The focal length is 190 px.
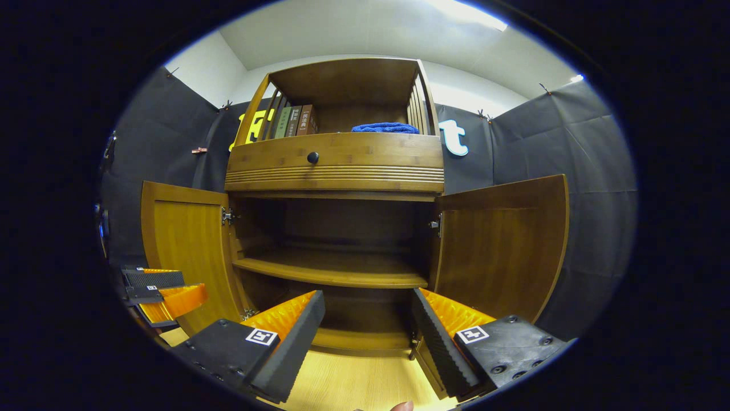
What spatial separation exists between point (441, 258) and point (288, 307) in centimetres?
32.7

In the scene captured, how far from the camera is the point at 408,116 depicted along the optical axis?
772 millimetres

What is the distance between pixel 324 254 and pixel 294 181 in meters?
0.394

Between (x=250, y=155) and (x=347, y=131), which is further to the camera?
(x=347, y=131)

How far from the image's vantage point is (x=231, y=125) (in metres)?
0.821

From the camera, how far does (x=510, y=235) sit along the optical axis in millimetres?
162

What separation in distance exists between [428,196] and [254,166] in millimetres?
425

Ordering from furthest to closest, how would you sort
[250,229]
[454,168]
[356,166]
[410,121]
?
[454,168] > [410,121] > [250,229] > [356,166]

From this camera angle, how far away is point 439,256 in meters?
0.353

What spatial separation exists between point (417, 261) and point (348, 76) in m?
0.862

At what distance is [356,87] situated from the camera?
0.642 meters

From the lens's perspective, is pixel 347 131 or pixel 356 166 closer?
pixel 356 166

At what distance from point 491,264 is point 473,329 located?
0.173 metres

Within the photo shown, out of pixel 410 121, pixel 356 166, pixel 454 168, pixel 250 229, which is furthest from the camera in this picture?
pixel 454 168

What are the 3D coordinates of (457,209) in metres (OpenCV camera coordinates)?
(0.163, -0.001, 0.300)

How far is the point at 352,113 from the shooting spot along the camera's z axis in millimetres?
810

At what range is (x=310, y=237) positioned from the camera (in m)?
0.801

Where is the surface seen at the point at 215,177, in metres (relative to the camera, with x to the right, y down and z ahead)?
(-0.899, -0.223, 0.799)

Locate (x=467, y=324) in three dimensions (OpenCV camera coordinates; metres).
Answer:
(0.058, 0.074, 0.073)

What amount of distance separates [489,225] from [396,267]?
0.380m

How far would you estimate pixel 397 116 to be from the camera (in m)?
0.809

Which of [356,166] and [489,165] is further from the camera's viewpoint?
[489,165]

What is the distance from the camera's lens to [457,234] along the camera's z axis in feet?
0.969
